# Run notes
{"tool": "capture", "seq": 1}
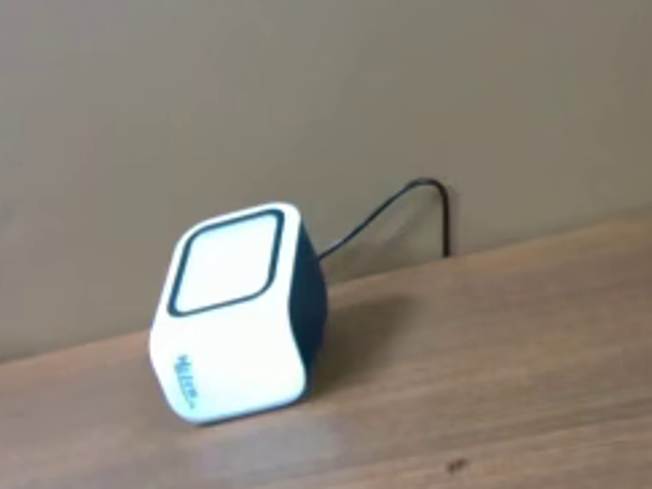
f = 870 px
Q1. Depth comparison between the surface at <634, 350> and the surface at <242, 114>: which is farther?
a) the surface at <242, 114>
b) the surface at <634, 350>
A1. a

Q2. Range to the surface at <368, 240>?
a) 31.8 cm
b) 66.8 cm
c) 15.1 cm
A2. b

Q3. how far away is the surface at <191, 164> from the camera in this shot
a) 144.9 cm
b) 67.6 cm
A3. b

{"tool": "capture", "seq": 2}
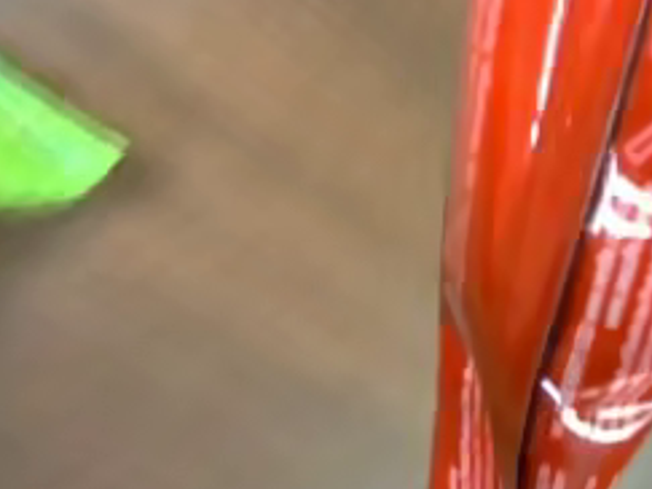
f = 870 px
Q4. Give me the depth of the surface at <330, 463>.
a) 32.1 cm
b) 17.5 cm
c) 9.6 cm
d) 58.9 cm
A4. a

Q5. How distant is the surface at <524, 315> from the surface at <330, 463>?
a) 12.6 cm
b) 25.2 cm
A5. b

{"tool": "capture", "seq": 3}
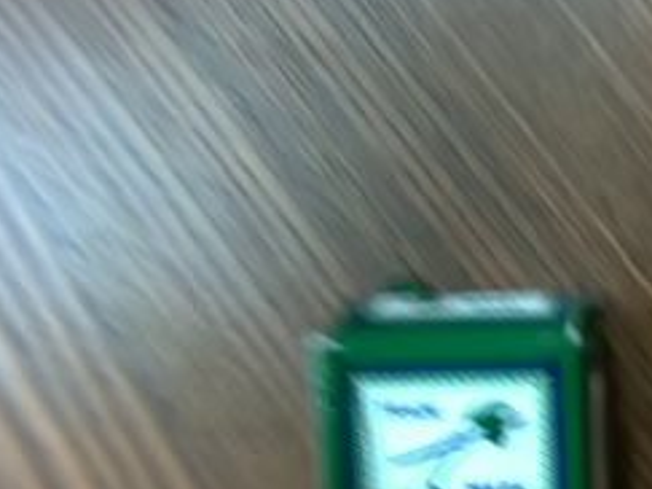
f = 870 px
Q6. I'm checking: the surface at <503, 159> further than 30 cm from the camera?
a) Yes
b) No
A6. b

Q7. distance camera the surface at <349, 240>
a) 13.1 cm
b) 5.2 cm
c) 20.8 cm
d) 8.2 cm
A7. a

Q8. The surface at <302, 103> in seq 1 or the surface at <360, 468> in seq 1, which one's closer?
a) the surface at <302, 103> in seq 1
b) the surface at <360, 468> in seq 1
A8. b

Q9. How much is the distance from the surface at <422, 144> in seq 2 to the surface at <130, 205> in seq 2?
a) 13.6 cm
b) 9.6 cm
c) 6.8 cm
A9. b

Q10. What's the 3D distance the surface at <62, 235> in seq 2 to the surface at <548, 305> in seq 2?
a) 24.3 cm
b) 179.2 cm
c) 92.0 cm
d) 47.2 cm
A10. a

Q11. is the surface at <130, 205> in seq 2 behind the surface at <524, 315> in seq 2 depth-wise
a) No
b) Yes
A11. b

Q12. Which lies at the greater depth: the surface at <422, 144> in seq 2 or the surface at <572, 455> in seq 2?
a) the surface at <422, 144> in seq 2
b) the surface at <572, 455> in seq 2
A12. a

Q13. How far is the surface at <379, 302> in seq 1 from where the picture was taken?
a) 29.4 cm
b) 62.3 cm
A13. b

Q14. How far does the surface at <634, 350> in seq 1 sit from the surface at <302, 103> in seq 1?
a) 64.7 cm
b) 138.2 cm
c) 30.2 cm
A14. c

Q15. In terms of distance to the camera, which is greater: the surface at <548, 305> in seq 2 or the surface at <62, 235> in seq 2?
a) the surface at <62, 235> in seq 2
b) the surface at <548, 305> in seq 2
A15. a

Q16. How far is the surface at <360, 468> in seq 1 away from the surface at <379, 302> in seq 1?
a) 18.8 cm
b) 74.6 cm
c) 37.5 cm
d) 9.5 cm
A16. a

